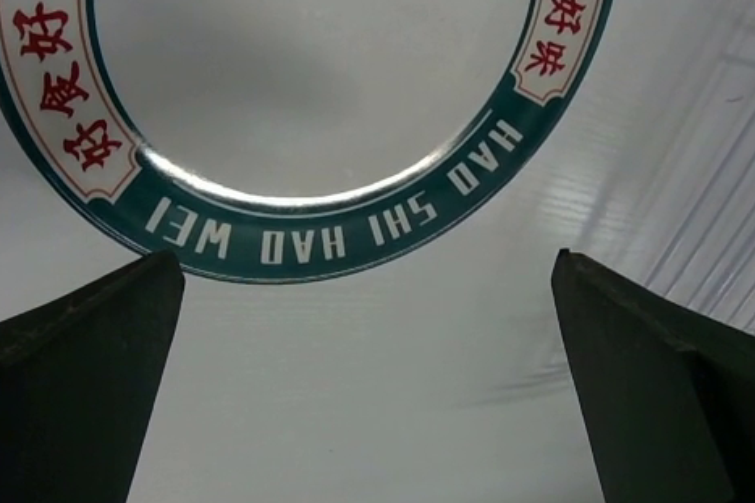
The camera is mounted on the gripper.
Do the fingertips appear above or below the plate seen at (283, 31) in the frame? below
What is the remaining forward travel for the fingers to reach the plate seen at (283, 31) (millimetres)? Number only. 65
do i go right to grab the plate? no
